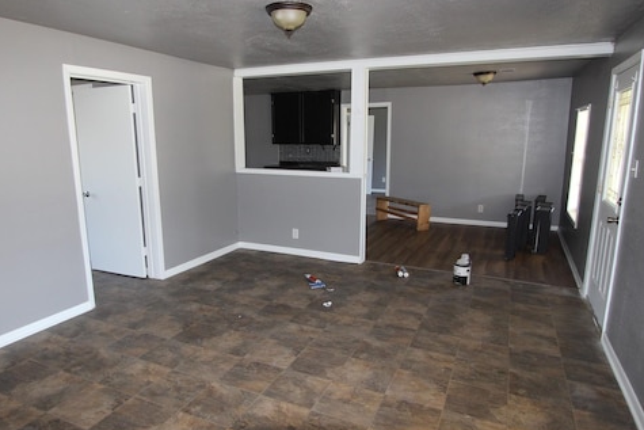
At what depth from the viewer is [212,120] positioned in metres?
5.00

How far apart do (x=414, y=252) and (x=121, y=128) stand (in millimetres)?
3682

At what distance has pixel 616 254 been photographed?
124 inches

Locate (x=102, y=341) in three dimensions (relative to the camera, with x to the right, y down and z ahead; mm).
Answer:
(-1633, 936, 3153)

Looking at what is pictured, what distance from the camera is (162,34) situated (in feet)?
11.0

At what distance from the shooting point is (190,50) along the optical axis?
402 centimetres

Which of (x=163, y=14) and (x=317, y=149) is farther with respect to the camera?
(x=317, y=149)

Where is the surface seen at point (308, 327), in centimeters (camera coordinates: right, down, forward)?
(-11, 89, 344)

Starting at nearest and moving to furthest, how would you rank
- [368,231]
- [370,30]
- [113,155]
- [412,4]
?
[412,4], [370,30], [113,155], [368,231]

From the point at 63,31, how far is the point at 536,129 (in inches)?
246

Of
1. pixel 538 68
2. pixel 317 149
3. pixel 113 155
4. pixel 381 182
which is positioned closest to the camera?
pixel 113 155

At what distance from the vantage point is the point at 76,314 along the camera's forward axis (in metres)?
3.56

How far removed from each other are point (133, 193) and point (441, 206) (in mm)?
5075

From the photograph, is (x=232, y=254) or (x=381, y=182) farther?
(x=381, y=182)

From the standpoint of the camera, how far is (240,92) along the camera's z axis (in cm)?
534

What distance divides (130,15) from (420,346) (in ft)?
9.88

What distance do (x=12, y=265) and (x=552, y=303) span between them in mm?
4421

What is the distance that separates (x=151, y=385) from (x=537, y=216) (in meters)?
4.86

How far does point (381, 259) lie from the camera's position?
5280 mm

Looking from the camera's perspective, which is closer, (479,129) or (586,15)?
(586,15)

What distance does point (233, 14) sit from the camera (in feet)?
9.22

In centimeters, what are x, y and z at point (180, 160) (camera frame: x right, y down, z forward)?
(-152, -58, 461)

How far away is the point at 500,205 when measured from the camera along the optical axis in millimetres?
7107
